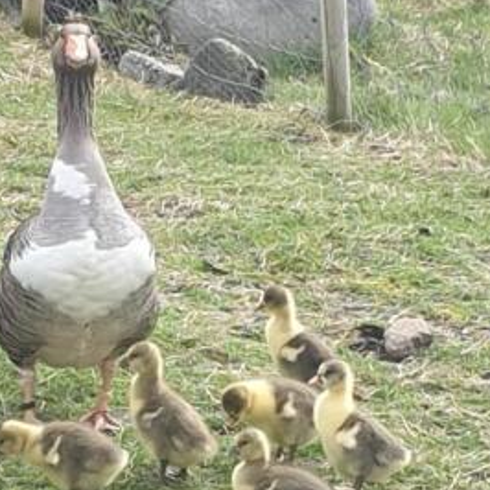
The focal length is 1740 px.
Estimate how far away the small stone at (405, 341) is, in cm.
721.1
